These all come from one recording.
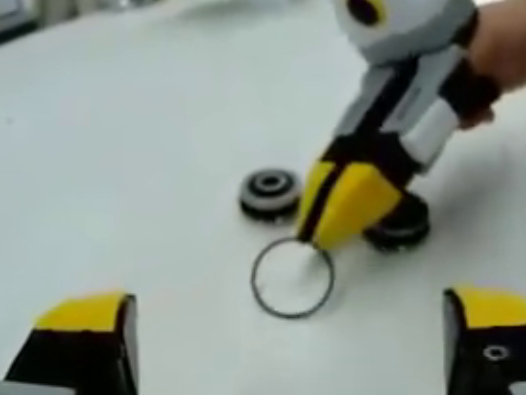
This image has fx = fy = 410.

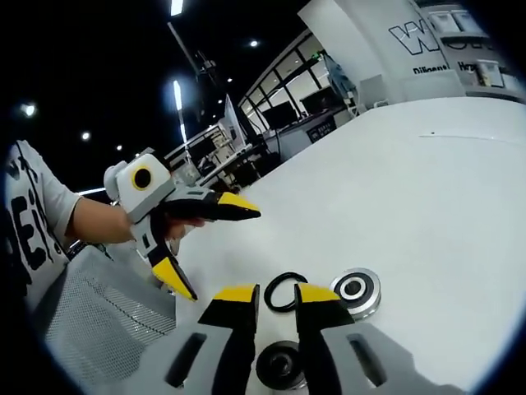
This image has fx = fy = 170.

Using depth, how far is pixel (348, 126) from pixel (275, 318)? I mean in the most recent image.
772 mm
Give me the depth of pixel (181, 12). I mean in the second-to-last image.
910 mm
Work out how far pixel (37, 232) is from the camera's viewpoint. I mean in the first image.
274 mm
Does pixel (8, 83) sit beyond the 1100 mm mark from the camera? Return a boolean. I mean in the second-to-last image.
false
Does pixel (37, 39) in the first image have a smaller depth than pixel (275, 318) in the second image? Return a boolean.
false
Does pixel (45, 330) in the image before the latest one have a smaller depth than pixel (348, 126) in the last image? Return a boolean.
true
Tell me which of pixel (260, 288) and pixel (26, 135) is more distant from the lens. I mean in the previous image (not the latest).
pixel (26, 135)
